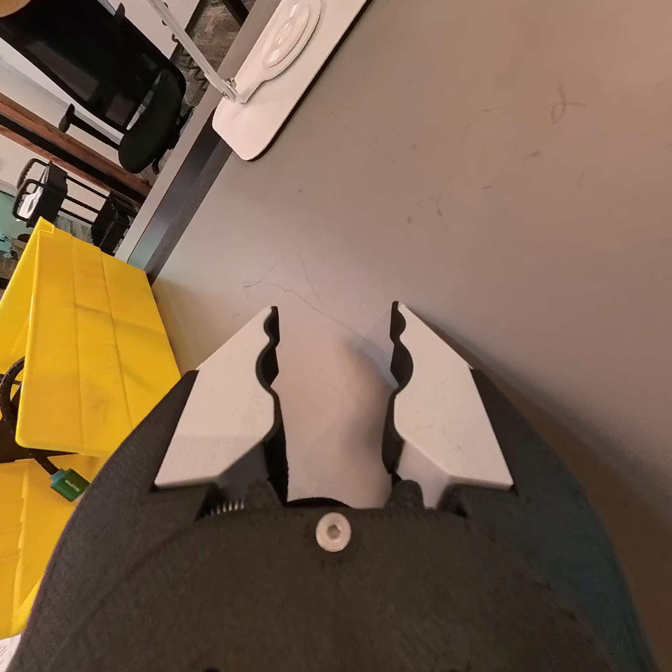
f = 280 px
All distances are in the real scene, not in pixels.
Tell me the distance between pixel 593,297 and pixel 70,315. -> 32.0 cm
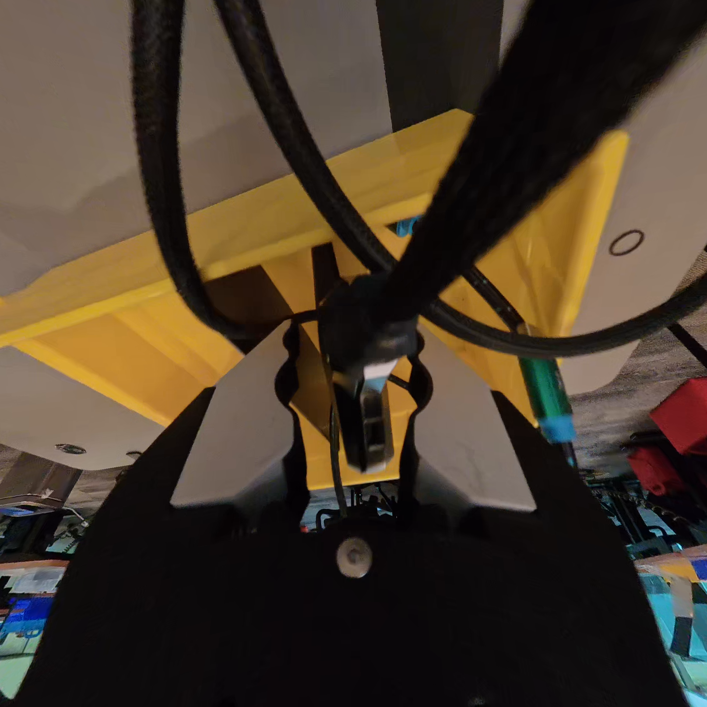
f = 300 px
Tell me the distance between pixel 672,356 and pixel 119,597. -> 212.4 cm
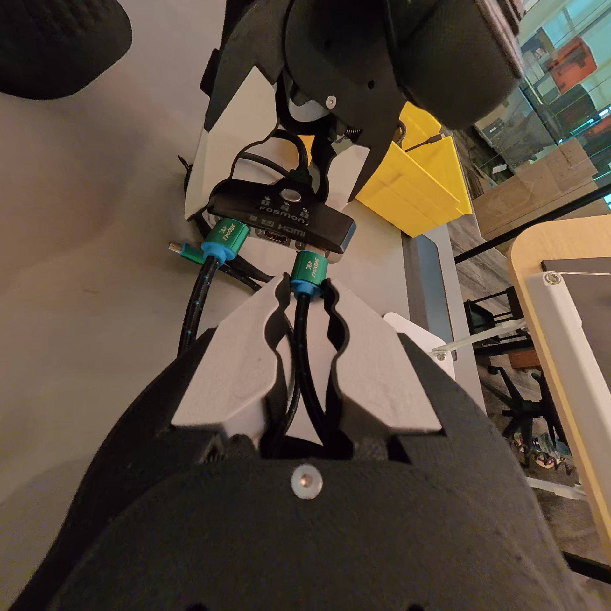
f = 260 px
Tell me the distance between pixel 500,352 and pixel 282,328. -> 204.2 cm
